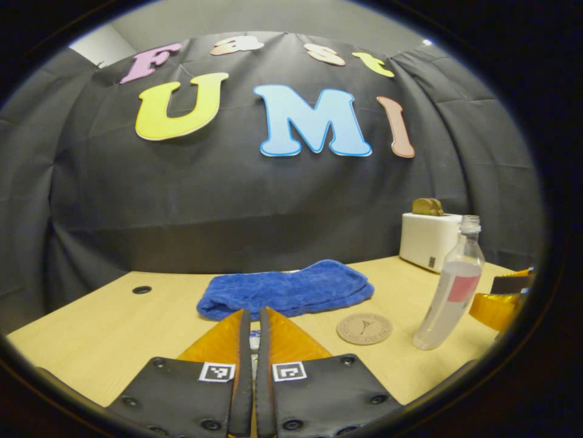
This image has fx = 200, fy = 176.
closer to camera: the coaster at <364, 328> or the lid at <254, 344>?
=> lid
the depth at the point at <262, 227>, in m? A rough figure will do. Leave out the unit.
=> 0.58
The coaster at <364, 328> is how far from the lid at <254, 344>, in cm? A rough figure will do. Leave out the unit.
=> 26
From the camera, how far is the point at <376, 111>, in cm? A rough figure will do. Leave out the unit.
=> 62
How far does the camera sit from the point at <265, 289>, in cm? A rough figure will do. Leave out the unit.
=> 38
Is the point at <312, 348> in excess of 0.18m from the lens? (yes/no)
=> no
